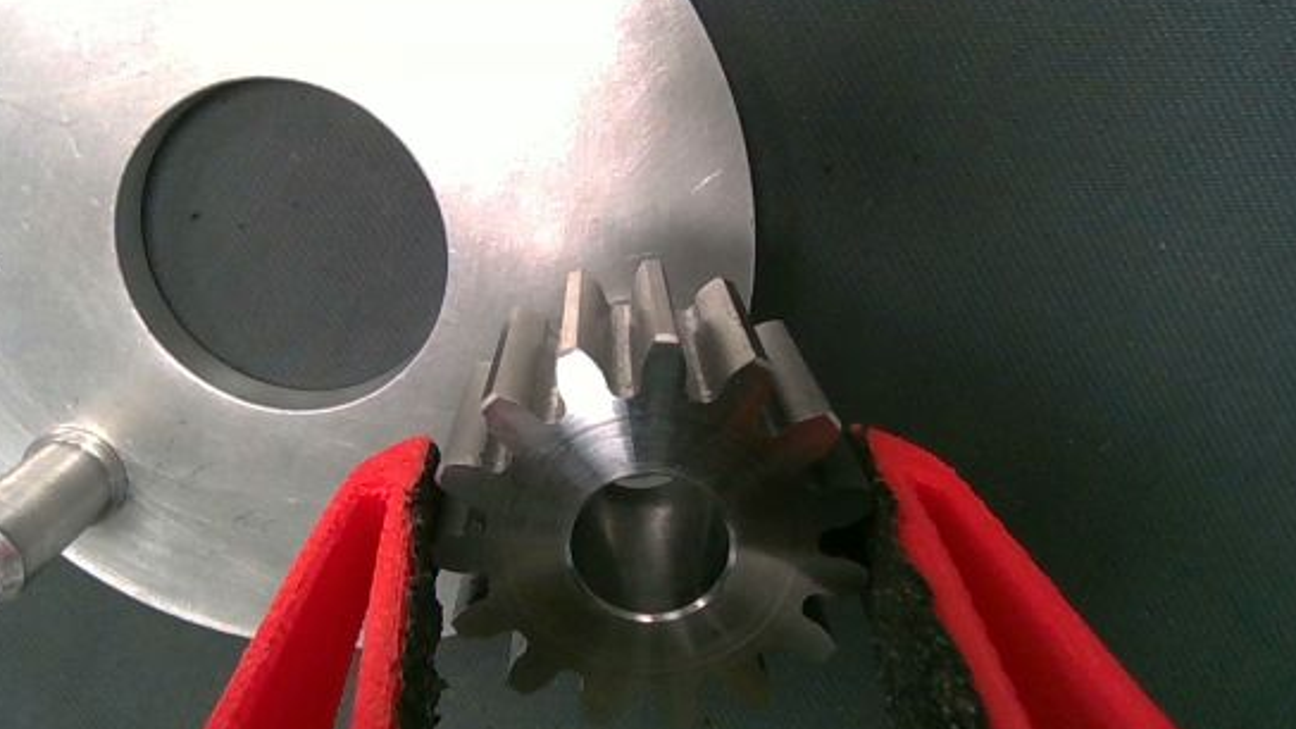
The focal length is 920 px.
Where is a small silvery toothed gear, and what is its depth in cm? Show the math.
Position in the image: (646, 472)
Edge pixels: (441, 477), (869, 504)
Size in the image = √((869 - 441)² + (504 - 477)²) = 429 px
Physical size ≈ 3.9 cm
Distance from the camera = focal length × physical size / size in the image = 920 × 3.9 / 429 = 8.4 cm
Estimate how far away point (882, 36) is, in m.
0.122
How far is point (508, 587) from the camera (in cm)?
8.7
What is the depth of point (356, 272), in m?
0.136
